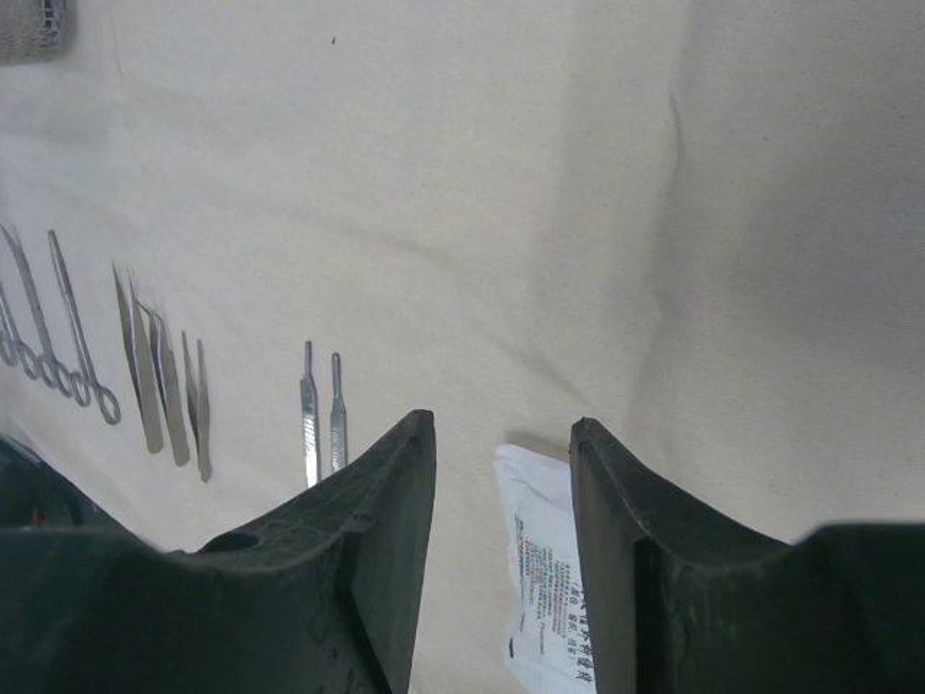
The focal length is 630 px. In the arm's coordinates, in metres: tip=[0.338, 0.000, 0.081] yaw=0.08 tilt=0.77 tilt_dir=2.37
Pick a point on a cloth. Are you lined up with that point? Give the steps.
Cloth: at (730, 224)
Where the gripper would land if lowered vertically: (616, 354)
Offset right in the picture ≈ 0.033 m
Offset up in the picture ≈ 0.045 m
Picture right, in the arm's axes = (cos(yaw), sin(yaw)) = (cos(0.08), sin(0.08)) = (0.997, 0.080)
Picture up, in the arm's axes = (-sin(yaw), cos(yaw)) = (-0.080, 0.997)
Move = offset right × picture right + offset up × picture up = 0.033 × (0.997, 0.080) + 0.045 × (-0.080, 0.997) = (0.029, 0.048) m
New position = tip + move = (0.338, 0.000) + (0.029, 0.048) = (0.367, 0.048) m
Distance to move = √(0.029² + 0.048²) = 0.056 m
Lined up (within 0.02 m)? 0.056 ≥ 0.02, so no
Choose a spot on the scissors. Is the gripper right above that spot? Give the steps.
Scissors: at (88, 386)
Where the gripper would land if lowered vertically: (616, 354)
Offset right in the picture ≈ -0.423 m
Offset up in the picture ≈ -0.104 m
Picture right, in the arm's axes = (cos(yaw), sin(yaw)) = (cos(0.08), sin(0.08)) = (0.997, 0.080)
Picture up, in the arm's axes = (-sin(yaw), cos(yaw)) = (-0.080, 0.997)
Move = offset right × picture right + offset up × picture up = -0.423 × (0.997, 0.080) + (-0.104) × (-0.080, 0.997) = (-0.413, -0.138) m
New position = tip + move = (0.338, 0.000) + (-0.413, -0.138) = (-0.075, -0.138) m
Distance to move = √((-0.413)² + (-0.138)²) = 0.435 m
Lined up (within 0.02 m)? 0.435 ≥ 0.02, so no
